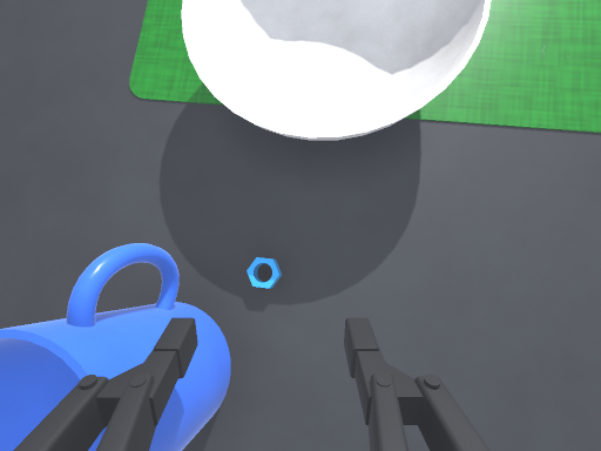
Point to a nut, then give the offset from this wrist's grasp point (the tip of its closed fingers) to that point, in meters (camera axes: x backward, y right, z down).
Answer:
(255,275), offset (-0.081, -0.018, -0.011)

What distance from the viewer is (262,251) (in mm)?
219

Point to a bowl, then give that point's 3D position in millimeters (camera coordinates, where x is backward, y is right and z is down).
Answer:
[330, 59], at (-230, 22, -121)

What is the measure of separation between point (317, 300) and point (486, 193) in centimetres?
13.2

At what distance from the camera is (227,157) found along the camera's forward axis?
233 millimetres

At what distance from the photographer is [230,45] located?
0.715 feet

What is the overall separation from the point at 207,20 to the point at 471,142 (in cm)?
19.2

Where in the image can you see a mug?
(110,354)

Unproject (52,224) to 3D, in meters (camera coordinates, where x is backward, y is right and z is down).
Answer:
(-0.243, -0.191, 0.000)

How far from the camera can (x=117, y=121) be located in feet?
0.818

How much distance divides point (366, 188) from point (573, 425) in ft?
0.601

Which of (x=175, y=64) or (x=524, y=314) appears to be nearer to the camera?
(x=524, y=314)

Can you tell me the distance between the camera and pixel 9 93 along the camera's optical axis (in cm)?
26.6

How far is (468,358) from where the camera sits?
0.193m

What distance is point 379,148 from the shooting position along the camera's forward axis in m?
0.220

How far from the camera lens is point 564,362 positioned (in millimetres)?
187

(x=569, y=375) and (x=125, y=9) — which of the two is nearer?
(x=569, y=375)

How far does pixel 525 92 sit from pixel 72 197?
13.28 inches

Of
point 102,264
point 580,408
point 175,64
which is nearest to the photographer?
point 102,264

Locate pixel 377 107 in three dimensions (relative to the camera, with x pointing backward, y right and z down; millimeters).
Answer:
(-210, 51, -79)
